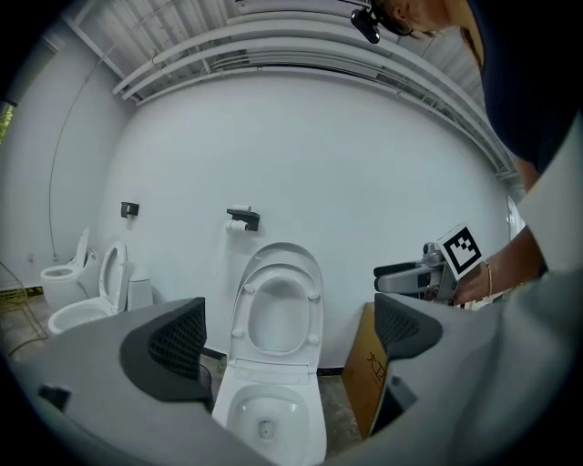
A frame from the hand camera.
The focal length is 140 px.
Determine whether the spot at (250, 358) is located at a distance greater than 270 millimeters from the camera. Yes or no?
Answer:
Yes
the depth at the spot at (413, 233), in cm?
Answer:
80.1 centimeters
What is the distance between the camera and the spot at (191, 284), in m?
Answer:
0.776 meters
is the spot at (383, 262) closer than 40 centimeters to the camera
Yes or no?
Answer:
No
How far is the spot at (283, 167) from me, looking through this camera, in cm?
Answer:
81.9 centimeters
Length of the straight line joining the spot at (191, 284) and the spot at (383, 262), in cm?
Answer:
127.1 centimeters
